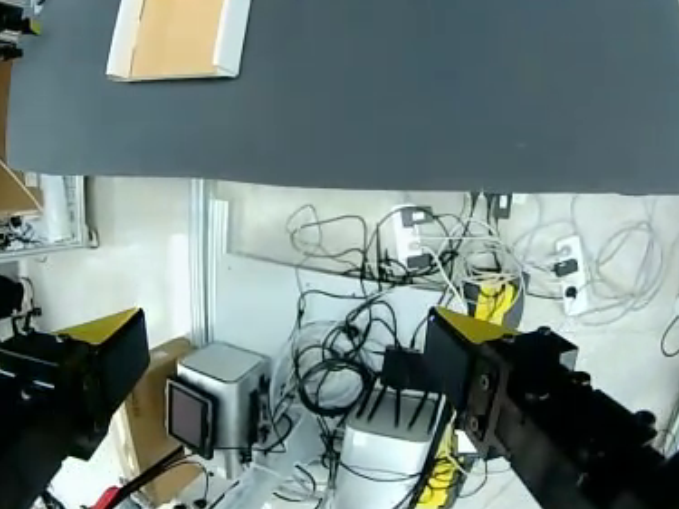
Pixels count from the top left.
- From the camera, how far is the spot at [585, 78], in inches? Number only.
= 10.7
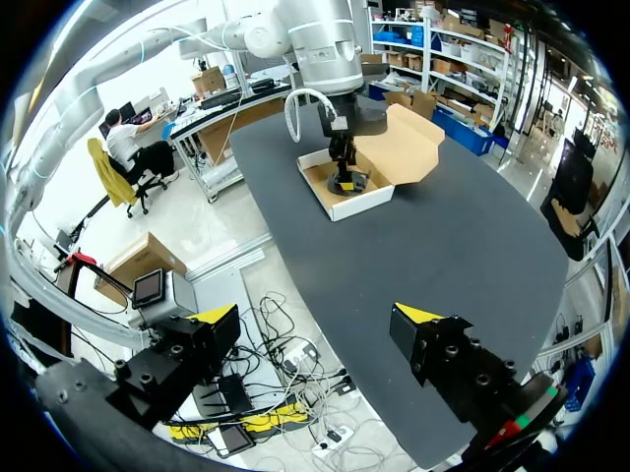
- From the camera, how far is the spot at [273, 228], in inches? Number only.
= 16.5
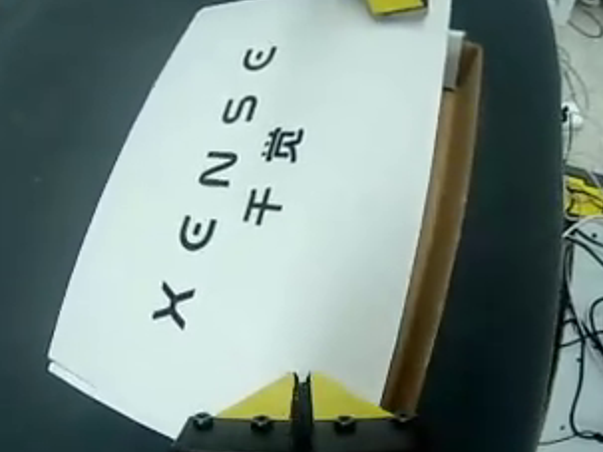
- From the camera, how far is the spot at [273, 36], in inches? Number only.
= 6.6
